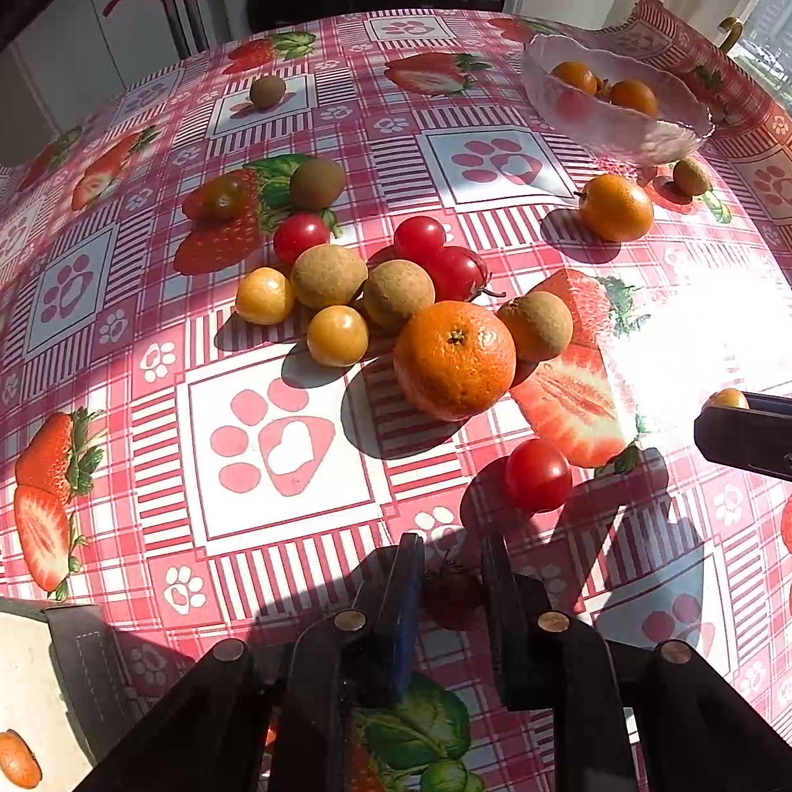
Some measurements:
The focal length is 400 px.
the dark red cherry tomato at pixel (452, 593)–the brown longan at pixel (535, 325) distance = 9 centimeters
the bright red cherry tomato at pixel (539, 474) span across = 2 centimeters
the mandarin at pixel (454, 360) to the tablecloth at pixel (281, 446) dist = 7 centimeters
